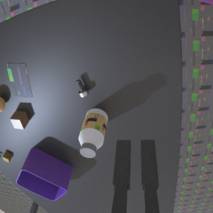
L/R of the bottle w.r.t. gripper ... left
jaw tip to the block near (19, 119) distance (cm) ... 35.9
gap fingertips the card (cm) ... 33.7
range to the bin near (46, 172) from gripper tips (cm) ... 44.0
